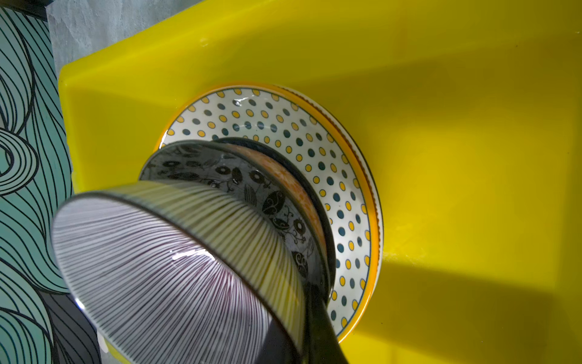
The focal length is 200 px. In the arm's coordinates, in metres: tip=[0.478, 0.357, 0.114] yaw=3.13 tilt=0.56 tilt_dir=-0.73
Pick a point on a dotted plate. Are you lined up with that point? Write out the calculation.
Dotted plate: at (269, 114)
Spot straight below the gripper: (333, 241)
Gap right in the picture ≈ -0.046 m
Gap up in the picture ≈ 0.088 m
Picture right, in the arm's axes = (cos(yaw), sin(yaw)) = (cos(3.13), sin(3.13)) = (-1.000, 0.012)
Picture up, in the arm's axes = (-sin(yaw), cos(yaw)) = (-0.012, -1.000)
Move = gap right · picture right + gap up · picture up = -0.046 · (-1.000, 0.012) + 0.088 · (-0.012, -1.000) = (0.045, -0.089) m
Target = tip + move = (0.478, 0.357) + (0.045, -0.089) = (0.523, 0.268) m
Length of the move = √(0.045² + (-0.089)²) = 0.100 m
Lined up (within 0.02 m)? 0.100 ≥ 0.02, so no
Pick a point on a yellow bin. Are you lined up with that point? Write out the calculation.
Yellow bin: at (449, 84)
Spot straight below the gripper: (333, 241)
Gap right in the picture ≈ 0.071 m
Gap up in the picture ≈ 0.105 m
Picture right, in the arm's axes = (cos(yaw), sin(yaw)) = (cos(3.13), sin(3.13)) = (-1.000, 0.012)
Picture up, in the arm's axes = (-sin(yaw), cos(yaw)) = (-0.012, -1.000)
Move = gap right · picture right + gap up · picture up = 0.071 · (-1.000, 0.012) + 0.105 · (-0.012, -1.000) = (-0.072, -0.104) m
Target = tip + move = (0.478, 0.357) + (-0.072, -0.104) = (0.406, 0.253) m
Length of the move = √((-0.072)² + (-0.104)²) = 0.126 m
Lined up (within 0.02 m)? 0.126 ≥ 0.02, so no
